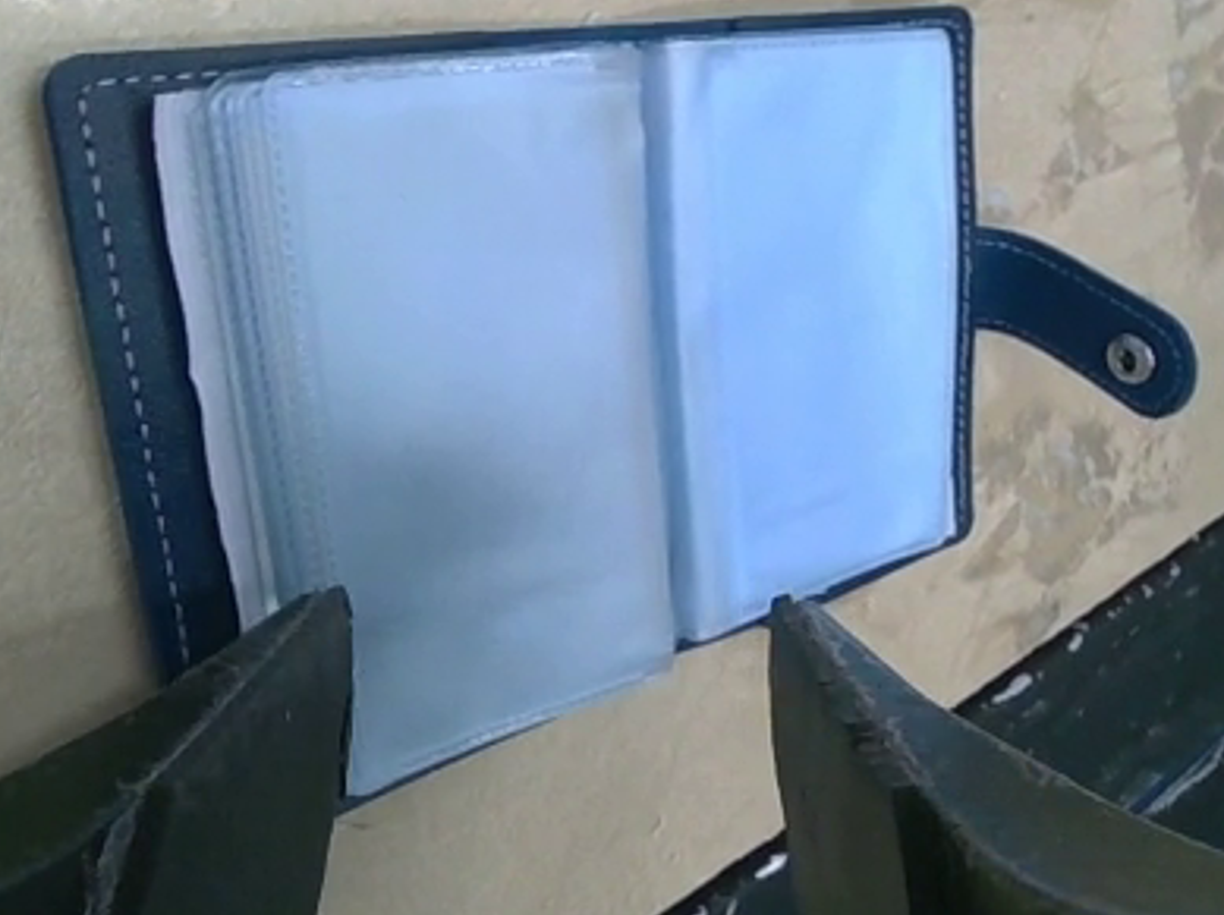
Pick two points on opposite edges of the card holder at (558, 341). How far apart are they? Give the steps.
True span ≈ 9.8 cm
Edges: (578, 29), (700, 640)
Span in pixels = √((700 - 578)² + (640 - 29)²) = 623 px
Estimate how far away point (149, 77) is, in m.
0.141
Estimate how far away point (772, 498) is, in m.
0.205
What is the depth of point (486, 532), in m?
0.170
